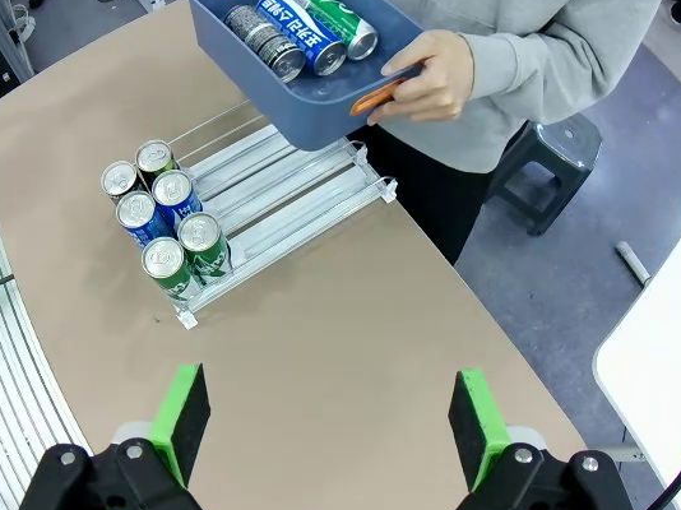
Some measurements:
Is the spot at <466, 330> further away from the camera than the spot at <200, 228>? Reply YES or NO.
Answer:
YES
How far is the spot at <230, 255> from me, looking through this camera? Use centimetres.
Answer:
It's about 61.6 centimetres away.
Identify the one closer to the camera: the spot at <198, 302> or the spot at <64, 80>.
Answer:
Pretty sure it's the spot at <198, 302>.
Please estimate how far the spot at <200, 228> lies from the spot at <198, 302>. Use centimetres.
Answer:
I get 14.9 centimetres.
